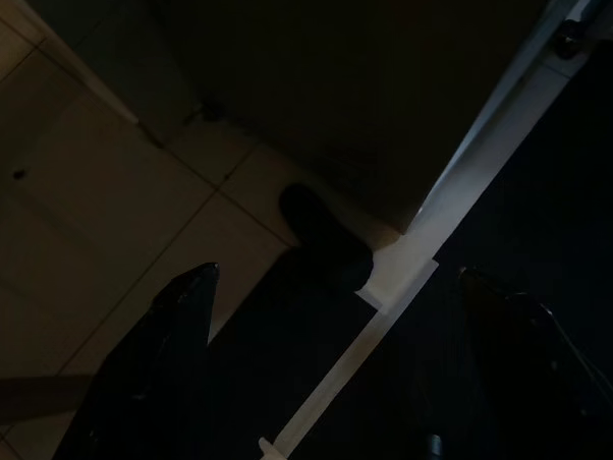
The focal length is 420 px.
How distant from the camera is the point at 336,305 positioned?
0.701m

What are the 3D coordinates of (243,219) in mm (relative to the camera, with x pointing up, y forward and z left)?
(21, 765, 116)

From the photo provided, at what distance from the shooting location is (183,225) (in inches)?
30.61

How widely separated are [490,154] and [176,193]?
1.916ft

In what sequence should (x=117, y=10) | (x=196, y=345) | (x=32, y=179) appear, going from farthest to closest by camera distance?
1. (x=32, y=179)
2. (x=117, y=10)
3. (x=196, y=345)

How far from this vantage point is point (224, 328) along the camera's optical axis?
71.8cm

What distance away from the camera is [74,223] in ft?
2.676

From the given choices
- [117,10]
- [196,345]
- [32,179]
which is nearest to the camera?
[196,345]

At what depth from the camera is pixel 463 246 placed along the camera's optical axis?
0.697 meters

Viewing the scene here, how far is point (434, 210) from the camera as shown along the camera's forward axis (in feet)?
2.364

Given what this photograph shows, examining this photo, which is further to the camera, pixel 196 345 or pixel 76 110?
pixel 76 110

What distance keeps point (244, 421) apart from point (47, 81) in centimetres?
82.3

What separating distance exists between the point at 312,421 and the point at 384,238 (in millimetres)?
324

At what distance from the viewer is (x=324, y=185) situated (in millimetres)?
744

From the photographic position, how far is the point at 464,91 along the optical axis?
0.979 feet

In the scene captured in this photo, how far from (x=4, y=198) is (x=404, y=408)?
881 millimetres

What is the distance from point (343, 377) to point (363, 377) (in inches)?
1.23

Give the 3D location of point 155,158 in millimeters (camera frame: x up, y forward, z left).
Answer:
(144, 822, 302)

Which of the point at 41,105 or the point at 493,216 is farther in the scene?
the point at 41,105

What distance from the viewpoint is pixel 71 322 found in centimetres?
76.3

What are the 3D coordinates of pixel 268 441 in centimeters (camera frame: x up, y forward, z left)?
(-34.0, 66.5, 6.2)

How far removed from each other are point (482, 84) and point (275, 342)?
0.535 metres
